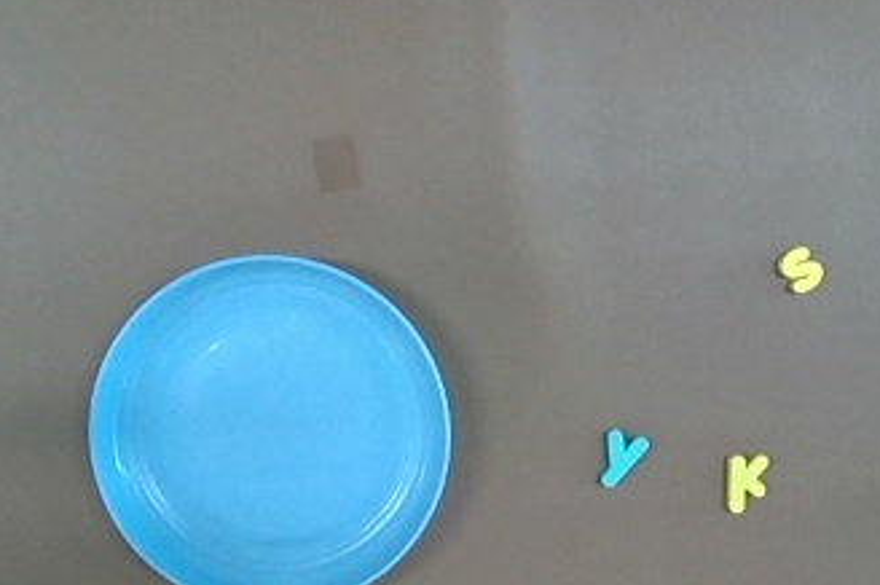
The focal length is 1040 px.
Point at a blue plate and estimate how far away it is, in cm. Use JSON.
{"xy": [266, 401], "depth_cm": 58.6}
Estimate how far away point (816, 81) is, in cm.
58.4
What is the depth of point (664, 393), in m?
0.596
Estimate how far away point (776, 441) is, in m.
0.598
